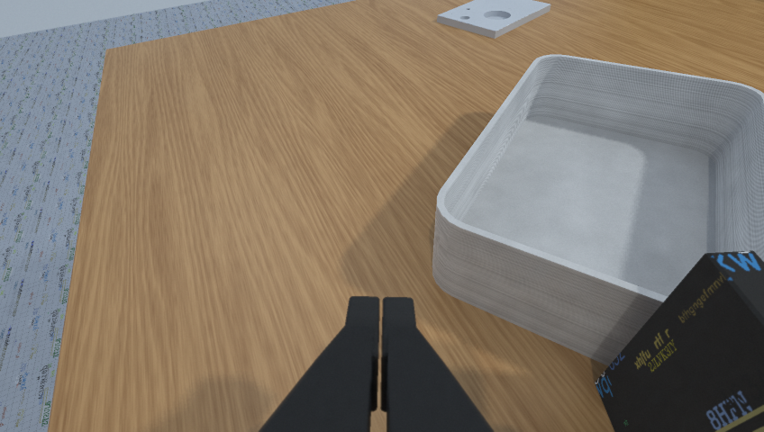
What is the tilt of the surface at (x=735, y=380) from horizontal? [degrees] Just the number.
90

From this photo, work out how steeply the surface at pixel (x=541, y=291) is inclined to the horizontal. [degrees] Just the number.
90

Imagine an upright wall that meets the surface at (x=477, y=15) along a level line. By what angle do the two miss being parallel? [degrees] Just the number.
90

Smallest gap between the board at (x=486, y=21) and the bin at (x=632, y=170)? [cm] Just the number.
18.7

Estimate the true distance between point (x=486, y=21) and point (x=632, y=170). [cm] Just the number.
31.0

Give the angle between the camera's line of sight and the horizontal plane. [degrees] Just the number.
45

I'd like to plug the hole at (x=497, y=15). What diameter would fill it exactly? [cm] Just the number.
3.6

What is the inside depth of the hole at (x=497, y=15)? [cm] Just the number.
0.7

